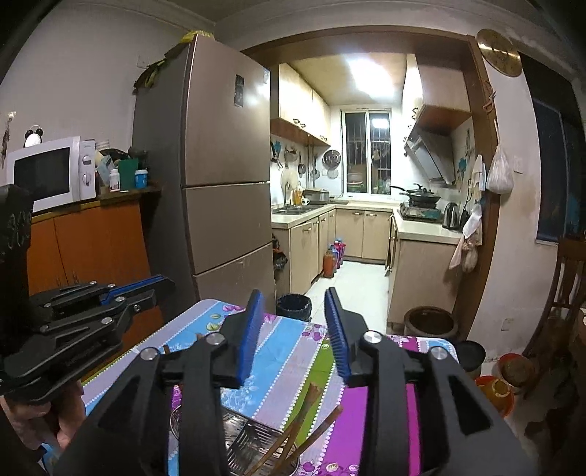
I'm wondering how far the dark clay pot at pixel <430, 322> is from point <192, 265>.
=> A string stretched from point <192, 265> to the dark clay pot at pixel <430, 322> would measure 148.6cm.
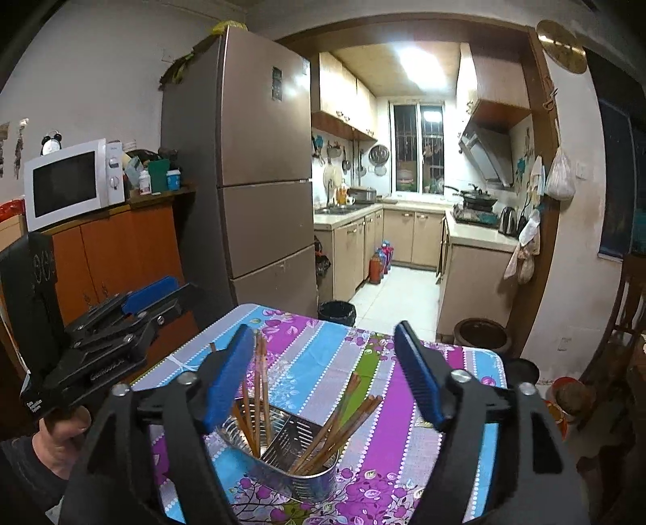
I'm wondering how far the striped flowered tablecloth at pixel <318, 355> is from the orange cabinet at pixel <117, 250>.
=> A string stretched from the orange cabinet at pixel <117, 250> to the striped flowered tablecloth at pixel <318, 355> would measure 77.4cm.
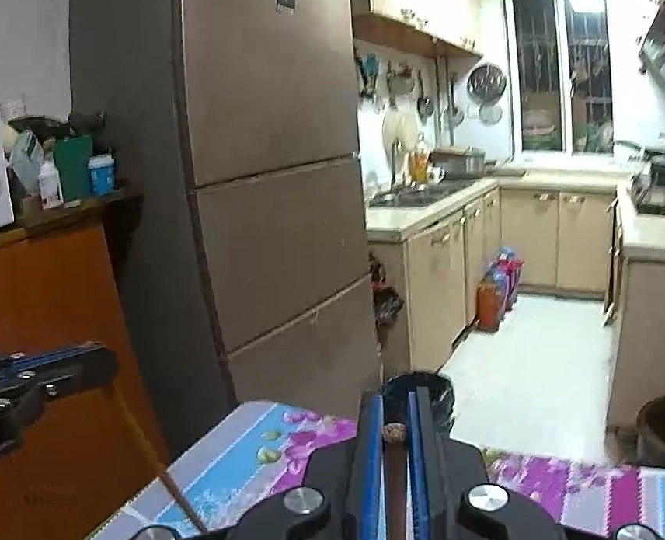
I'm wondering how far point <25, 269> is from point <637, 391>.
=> A string stretched from point <637, 391> to point <25, 269> would measure 184.5cm.
